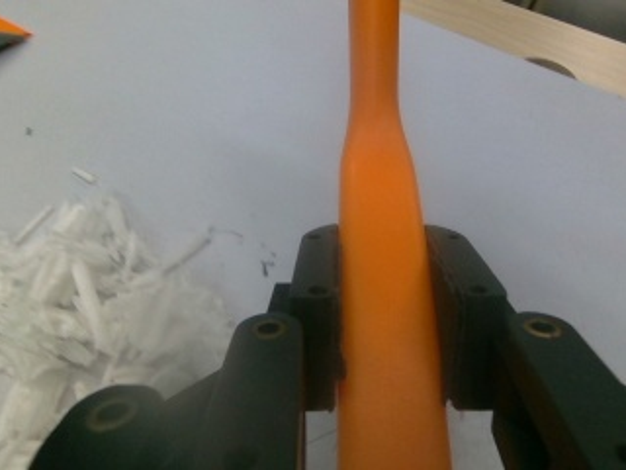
**Question:** Could you tell me how far apart the spot at column 623, row 59 and the spot at column 419, row 420 really are (cm)?
**Answer:** 37.5

**Question:** What's the range from the camera to the spot at column 623, row 59 (cm)?
**Answer:** 31.8

**Question:** Camera-to-spot at column 546, row 75 range (cm)?
**Answer:** 27.3

**Question:** Which one's nearer, the spot at column 462, row 87 or the spot at column 507, row 214?
**Answer:** spot at column 507, row 214

**Question:** does the spot at column 568, row 183 sit further than 10 centimetres away from the lens
Write 1 for yes and 0 for no.
**Answer:** 1

**Question:** How far away does the spot at column 137, row 24 sit from the point where this was shot (cm)?
**Answer:** 29.4

